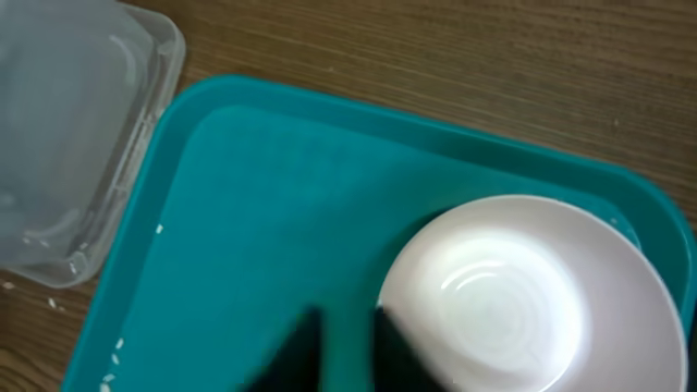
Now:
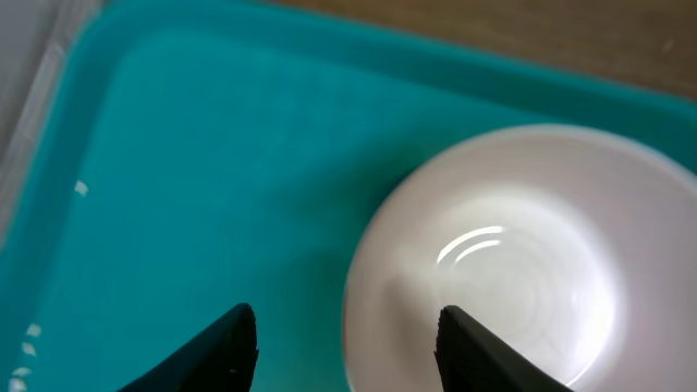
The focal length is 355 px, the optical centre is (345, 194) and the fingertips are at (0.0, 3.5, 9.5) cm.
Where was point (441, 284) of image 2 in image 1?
[446, 305]
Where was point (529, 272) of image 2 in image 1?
[516, 298]
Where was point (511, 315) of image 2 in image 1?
[501, 331]
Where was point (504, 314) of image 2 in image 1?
[495, 330]
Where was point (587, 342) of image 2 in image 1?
[560, 354]
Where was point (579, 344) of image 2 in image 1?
[554, 356]
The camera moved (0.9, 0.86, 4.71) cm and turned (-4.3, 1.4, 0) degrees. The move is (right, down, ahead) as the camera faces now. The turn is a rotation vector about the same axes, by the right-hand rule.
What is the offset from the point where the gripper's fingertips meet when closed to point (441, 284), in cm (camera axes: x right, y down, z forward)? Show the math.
In image 1: (446, 305)
Lens distortion: small
Corrected for the turn = (446, 305) rotated by (4.3, -1.4, 0) degrees = (435, 276)
Shift in y = 276 - 284 = -8 px, too small to triangulate
Depth by eye ≈ 14.3 cm
Right of the camera = (x - centre x) * depth / focal length = (441 - 345) * 14.3 / 355 = 3.9 cm
Down from the camera = (y - centre y) * depth / focal length = (284 - 194) * 14.3 / 355 = 3.6 cm
Offset = (right, down, depth) - fingertips = (3.9, 3.6, 14.3) - (0.0, 3.5, 9.5) = (3.9, 0.1, 4.8) cm
Would closing now pinch that exact spot? no
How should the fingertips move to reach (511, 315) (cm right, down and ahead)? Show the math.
In image 1: (501, 331)
Lens distortion: small
Corrected for the turn = (501, 331) rotated by (4.3, -1.4, 0) degrees = (487, 300)
Shift in x = 487 - 511 = -24 px
Pixels from centre = 487 - 345 = 142 px
Depth = (focal length * move right - pixels from centre * move ahead) / shift = (355 * 0.9 - 142 * 4.71) / (-24) = (319.5 - 668.82) / (-24) = -349.32 / (-24) = 14.6 cm
Right of the camera = (x - centre x) * depth / focal length = (511 - 345) * 14.6 / 355 = 6.8 cm
Down from the camera = (y - centre y) * depth / focal length = (315 - 194) * 14.6 / 355 = 5.0 cm
Offset = (right, down, depth) - fingertips = (6.8, 5.0, 14.6) - (0.0, 3.5, 9.5) = (6.8, 1.5, 5.1) cm
Would closing now pinch that exact spot? no
